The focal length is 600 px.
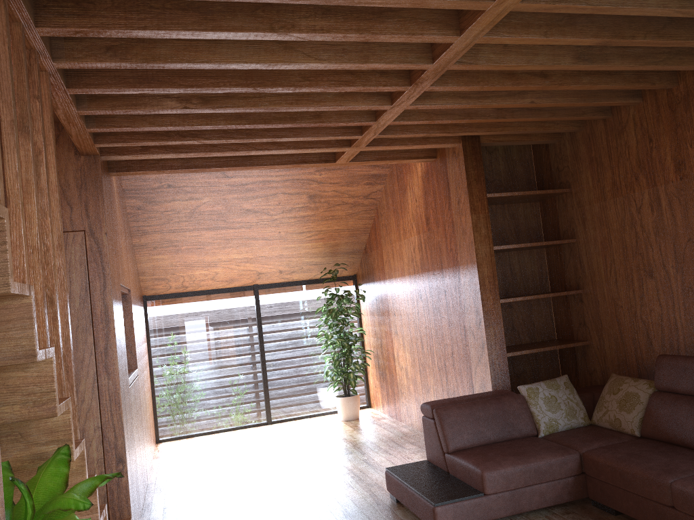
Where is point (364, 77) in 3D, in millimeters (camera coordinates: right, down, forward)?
(36, -903, 2916)

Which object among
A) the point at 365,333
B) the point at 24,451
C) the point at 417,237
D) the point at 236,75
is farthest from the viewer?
the point at 365,333

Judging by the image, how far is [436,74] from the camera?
284 cm

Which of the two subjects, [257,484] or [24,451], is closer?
[24,451]

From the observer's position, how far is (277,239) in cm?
616

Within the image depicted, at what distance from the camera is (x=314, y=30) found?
2.27 metres

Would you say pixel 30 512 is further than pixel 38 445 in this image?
No

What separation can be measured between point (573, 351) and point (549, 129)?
1696 millimetres

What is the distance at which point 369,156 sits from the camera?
452 cm

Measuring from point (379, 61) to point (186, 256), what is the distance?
3932mm

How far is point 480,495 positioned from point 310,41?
241cm

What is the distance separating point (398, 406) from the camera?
605cm

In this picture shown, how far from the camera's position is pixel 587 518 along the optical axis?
3.16m

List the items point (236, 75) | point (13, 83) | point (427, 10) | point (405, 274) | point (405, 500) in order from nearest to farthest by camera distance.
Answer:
point (13, 83)
point (427, 10)
point (236, 75)
point (405, 500)
point (405, 274)

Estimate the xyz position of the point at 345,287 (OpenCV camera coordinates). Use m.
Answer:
(-0.14, 0.28, 7.05)

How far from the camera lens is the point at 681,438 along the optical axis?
3.17m

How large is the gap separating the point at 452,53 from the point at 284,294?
459cm

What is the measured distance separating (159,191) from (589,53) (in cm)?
366

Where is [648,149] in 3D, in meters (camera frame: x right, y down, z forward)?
(1.80, -0.70, 3.71)

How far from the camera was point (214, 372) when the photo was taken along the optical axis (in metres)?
6.56

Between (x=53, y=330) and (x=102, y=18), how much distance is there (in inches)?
42.9

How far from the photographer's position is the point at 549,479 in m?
3.27

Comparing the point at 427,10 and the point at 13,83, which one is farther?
the point at 427,10
